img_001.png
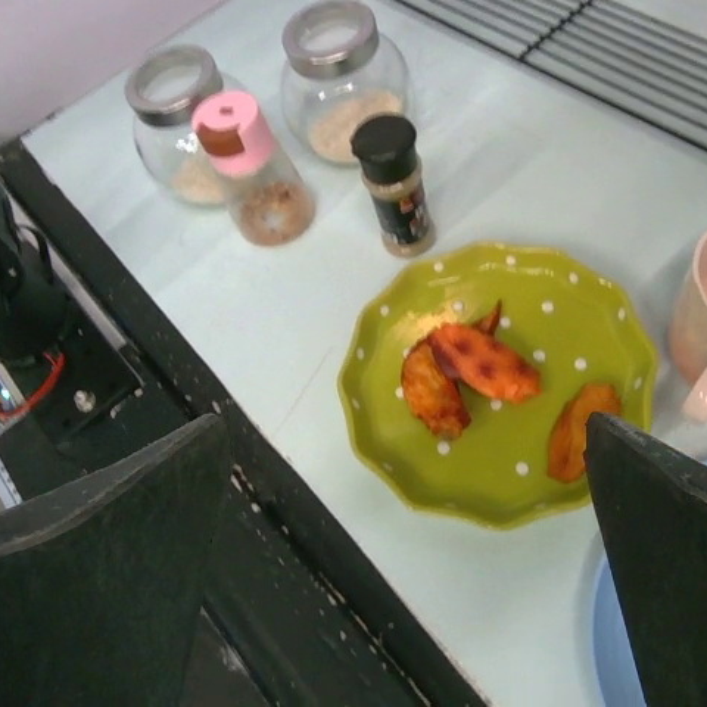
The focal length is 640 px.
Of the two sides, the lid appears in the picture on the left.
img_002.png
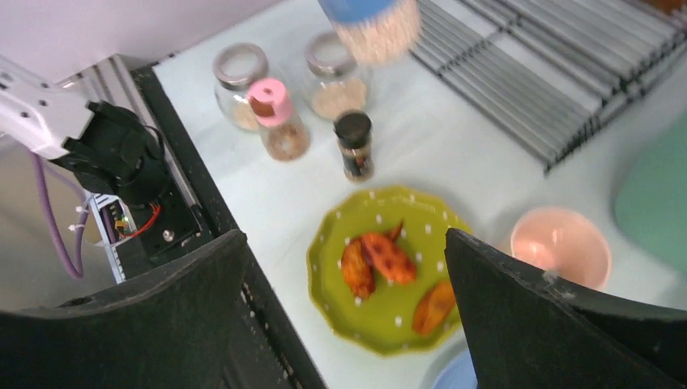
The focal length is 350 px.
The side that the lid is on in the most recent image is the left.
